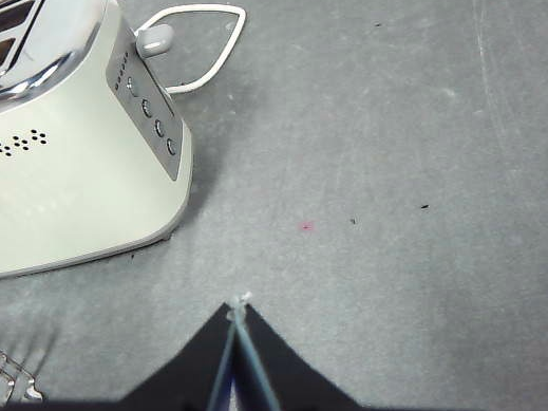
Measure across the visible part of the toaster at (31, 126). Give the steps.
Physical span ≈ 21.4 cm
Edges: (1, 1), (65, 264)
Span in the image = √((65 - 1)² + (264 - 1)²) = 271 px
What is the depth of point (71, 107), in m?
0.299
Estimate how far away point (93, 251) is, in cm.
40.4
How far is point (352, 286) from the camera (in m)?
0.335
